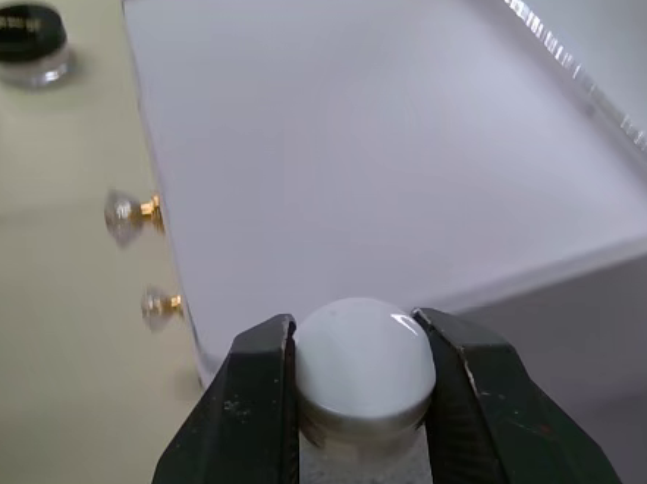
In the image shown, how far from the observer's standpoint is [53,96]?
1.149ft

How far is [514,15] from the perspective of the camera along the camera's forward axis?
201 mm

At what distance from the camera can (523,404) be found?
0.068 metres

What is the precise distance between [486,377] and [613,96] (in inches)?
5.12

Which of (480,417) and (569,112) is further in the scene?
(569,112)

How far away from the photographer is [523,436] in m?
0.063

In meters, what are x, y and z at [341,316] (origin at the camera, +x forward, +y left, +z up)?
(0.094, -0.003, -0.012)

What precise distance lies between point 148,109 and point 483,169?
9.5 centimetres

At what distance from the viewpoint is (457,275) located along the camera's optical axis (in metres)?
0.129

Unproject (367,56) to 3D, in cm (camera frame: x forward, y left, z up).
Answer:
(18.5, -1.4, 5.8)

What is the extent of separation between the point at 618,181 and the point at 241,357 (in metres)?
0.116

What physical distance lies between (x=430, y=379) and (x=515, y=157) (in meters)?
0.093

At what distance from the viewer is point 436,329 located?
8.8cm

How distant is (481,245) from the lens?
13.5 cm

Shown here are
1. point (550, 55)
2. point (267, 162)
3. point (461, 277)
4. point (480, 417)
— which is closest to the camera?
point (480, 417)

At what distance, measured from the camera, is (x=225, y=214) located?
14.2 centimetres

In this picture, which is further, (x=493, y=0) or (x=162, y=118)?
(x=493, y=0)

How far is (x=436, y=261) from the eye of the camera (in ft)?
0.433

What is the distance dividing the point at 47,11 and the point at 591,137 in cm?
33.5

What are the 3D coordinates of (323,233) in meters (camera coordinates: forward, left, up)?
(0.138, 0.000, 0.002)

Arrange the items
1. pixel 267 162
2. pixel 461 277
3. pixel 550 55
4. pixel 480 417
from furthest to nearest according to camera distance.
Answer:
pixel 550 55
pixel 267 162
pixel 461 277
pixel 480 417

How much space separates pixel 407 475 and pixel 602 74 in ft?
0.451

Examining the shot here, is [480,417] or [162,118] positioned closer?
[480,417]
